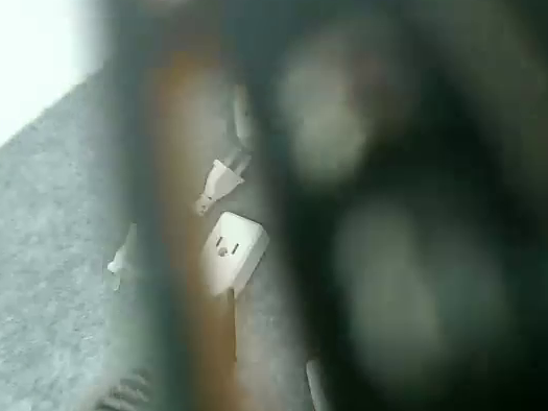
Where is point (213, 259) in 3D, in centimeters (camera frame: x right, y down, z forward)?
(-3.6, 3.2, 27.8)

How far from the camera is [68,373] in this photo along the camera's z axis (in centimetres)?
29.5

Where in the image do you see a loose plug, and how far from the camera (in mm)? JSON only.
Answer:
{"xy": [218, 183], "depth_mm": 306}

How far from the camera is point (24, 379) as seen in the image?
0.30 metres

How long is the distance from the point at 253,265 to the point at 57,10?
0.28 m

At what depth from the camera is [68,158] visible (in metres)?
0.40

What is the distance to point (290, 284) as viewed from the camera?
0.28m

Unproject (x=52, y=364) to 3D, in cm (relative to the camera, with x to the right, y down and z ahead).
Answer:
(-14.1, 10.1, 30.2)

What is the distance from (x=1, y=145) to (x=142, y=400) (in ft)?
1.39

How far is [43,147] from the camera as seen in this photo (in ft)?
1.35

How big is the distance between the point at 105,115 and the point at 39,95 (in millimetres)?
74

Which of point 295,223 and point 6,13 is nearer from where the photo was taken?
point 295,223

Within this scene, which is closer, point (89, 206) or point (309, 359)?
point (309, 359)

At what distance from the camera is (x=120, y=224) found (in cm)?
34.3

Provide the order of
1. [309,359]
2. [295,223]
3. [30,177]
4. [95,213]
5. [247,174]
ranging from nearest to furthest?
1. [309,359]
2. [295,223]
3. [247,174]
4. [95,213]
5. [30,177]

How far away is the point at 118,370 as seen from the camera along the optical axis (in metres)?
0.28

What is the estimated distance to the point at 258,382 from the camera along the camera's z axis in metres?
0.26

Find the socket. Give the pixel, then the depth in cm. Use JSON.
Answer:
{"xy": [234, 248], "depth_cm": 27.8}

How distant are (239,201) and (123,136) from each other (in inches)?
5.41
